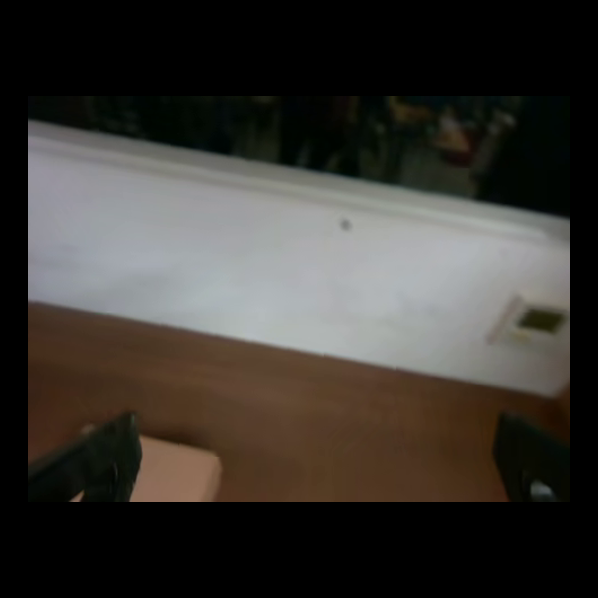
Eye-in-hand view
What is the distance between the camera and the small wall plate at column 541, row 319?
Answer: Depth: 0.686 metres.
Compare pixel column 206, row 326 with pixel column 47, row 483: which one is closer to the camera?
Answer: Pixel column 47, row 483 is closer to the camera.
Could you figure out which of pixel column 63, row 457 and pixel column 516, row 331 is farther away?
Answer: Pixel column 516, row 331 is further away.
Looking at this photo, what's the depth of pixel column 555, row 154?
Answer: Looks like 0.553 metres.
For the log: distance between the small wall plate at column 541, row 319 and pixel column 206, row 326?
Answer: Roughly 0.699 metres in a straight line.
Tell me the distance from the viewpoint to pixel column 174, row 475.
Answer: Its depth is about 0.507 metres.
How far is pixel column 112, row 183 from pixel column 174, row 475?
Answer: ~0.489 metres
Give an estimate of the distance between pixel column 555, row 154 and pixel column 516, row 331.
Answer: About 0.337 metres, straight-line.
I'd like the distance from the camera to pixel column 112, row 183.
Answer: Close to 0.651 metres.
